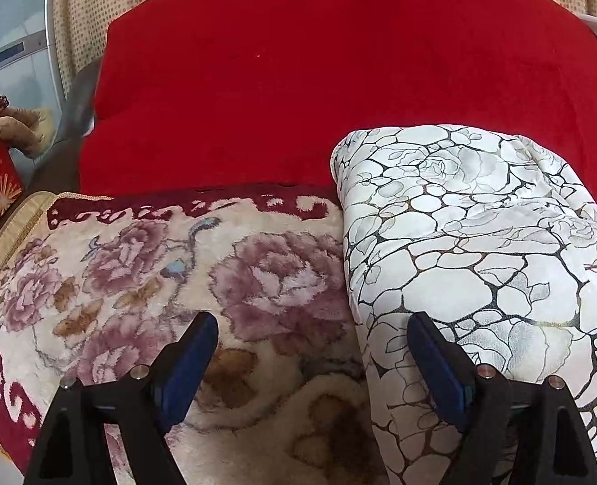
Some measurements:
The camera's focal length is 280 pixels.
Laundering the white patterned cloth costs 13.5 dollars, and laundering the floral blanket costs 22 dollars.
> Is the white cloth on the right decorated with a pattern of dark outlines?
Yes, it is.
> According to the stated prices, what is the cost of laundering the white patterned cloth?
Laundering the white patterned cloth costs 13.5 dollars.
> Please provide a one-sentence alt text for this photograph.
A gripper is positioned before a floral plush blanket, a white patterned cloth and a red fabric backdrop.
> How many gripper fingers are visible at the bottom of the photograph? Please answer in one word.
Two
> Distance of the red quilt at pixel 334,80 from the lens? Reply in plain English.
The depth of the red quilt at pixel 334,80 is 389mm.
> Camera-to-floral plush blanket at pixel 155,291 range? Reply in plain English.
The camera's distance to the floral plush blanket at pixel 155,291 comes out to 244mm.
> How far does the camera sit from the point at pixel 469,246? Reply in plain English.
The camera is separated from the point at pixel 469,246 by 125mm.
